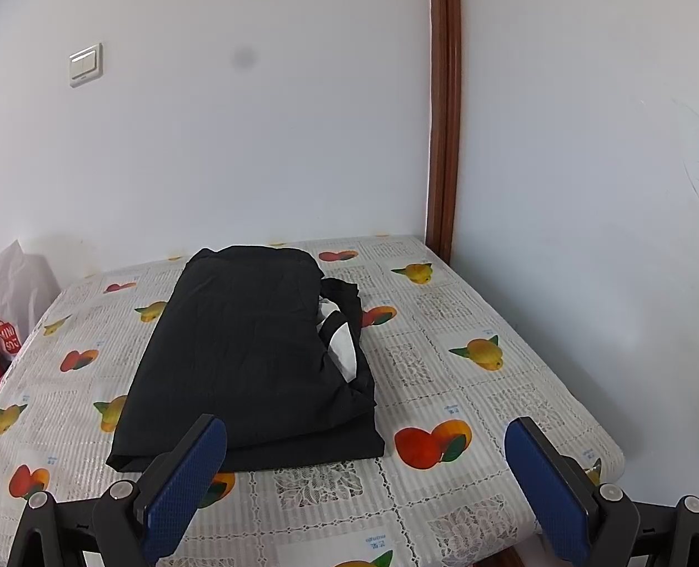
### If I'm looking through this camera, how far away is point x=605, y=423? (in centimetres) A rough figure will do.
35 cm

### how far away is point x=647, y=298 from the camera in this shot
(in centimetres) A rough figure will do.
29 cm

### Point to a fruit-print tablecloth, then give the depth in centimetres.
x=470, y=405, 35 cm

